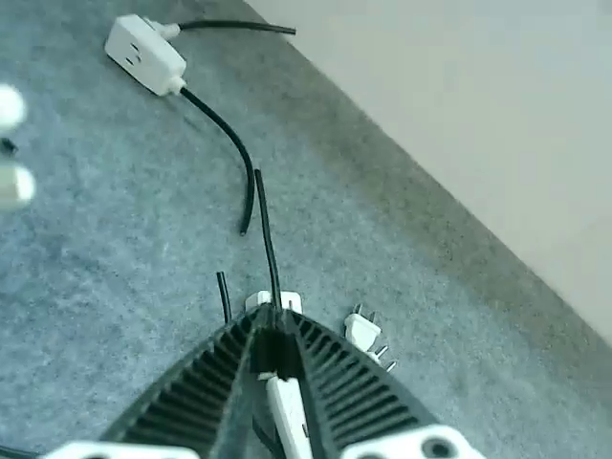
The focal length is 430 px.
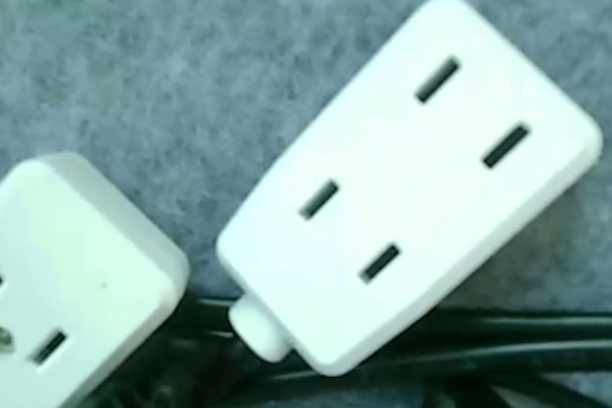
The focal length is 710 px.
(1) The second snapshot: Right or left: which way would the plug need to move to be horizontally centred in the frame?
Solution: Left
